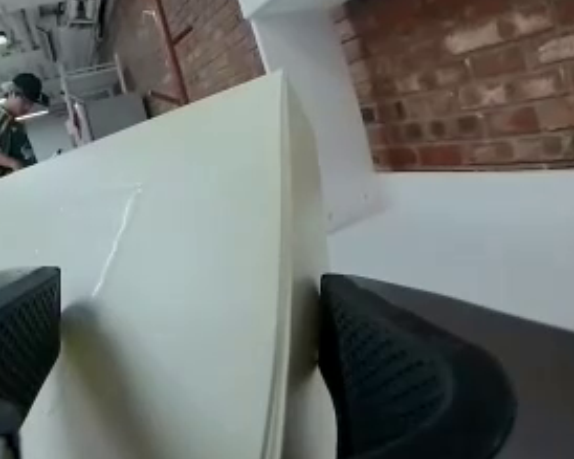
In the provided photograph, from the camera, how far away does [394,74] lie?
28.80 inches

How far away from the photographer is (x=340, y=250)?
0.703 metres

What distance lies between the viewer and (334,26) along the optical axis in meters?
0.697

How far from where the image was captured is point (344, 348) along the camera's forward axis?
0.085 meters

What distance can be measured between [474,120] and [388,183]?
24.4 centimetres

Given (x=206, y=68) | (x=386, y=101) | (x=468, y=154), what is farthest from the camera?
(x=206, y=68)

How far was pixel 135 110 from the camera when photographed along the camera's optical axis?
2.283m

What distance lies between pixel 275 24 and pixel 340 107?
253 mm

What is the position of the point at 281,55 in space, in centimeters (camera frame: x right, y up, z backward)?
(0.4, 36.4, -62.0)

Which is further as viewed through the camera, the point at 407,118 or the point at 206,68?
the point at 206,68

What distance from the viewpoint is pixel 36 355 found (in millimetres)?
71

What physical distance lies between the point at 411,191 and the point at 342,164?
0.173m

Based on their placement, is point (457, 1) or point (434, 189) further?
point (434, 189)

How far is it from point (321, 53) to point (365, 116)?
241 mm

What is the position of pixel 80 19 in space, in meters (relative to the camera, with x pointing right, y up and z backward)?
(-2.101, 2.123, -2.331)

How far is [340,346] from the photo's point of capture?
3.43 inches

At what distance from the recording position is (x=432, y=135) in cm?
74.5

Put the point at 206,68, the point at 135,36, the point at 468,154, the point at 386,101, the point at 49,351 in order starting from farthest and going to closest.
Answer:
the point at 135,36 → the point at 206,68 → the point at 386,101 → the point at 468,154 → the point at 49,351

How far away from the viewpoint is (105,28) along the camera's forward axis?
8.649ft

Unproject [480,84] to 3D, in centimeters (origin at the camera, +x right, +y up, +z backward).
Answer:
(41.7, 26.2, -60.2)

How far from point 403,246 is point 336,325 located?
0.603 meters

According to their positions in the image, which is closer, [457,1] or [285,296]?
[285,296]

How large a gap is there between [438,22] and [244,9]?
0.424 m
